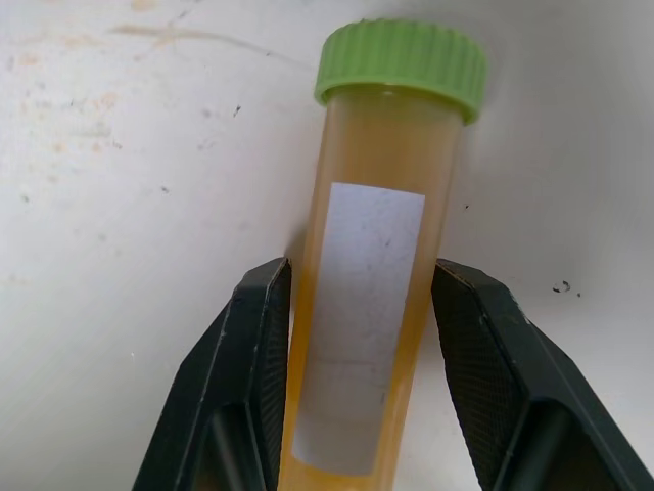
Give me the range from the camera to the surface at (457, 289).

8.3 cm.

Is the tube at (373, 257) more than 10 cm from where the picture was taken? True or false?

False.

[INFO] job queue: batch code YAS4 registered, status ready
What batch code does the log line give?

The batch code is YAS4.

How far from the tube at (373, 257) is the surface at (457, 289)?

1.9 cm.

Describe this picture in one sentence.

A yellowish plastic tube with a green ridged cap and a blank white label sits between two black gripper fingers above a white surface.

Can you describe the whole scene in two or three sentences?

Two black gripper fingers are on either side of a yellowish, see-through tube that has a green cap and a plain white label. Behind it is a white surface with small dark specks and some faint brownish smudges.

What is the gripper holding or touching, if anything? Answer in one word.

Tube

